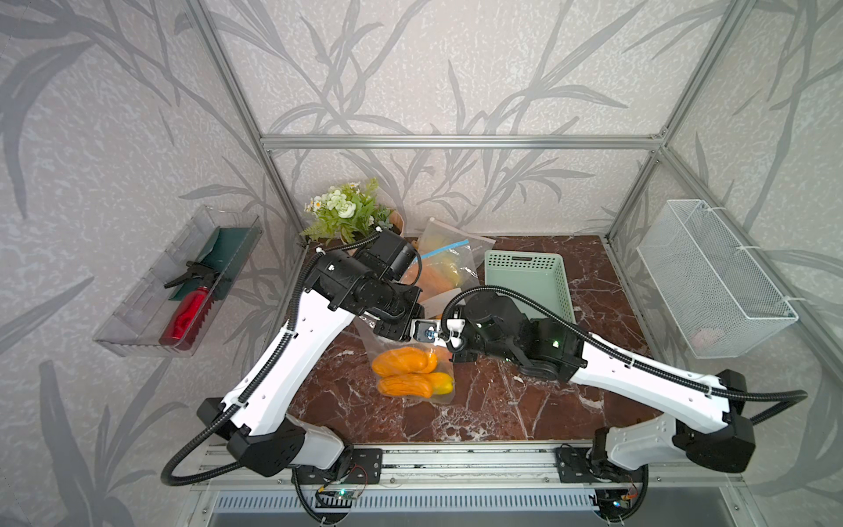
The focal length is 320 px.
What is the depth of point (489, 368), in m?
0.91
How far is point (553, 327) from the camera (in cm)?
47.1
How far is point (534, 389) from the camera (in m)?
0.87
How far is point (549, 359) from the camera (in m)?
0.44
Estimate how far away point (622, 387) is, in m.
0.44
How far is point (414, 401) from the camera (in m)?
0.85
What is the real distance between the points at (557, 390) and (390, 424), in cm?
44.5
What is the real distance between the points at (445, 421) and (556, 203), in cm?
81.5
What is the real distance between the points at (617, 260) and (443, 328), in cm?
97.5
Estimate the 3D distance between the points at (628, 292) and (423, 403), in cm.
77.1
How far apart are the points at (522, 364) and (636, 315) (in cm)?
76.5
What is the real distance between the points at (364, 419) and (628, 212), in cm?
108.4
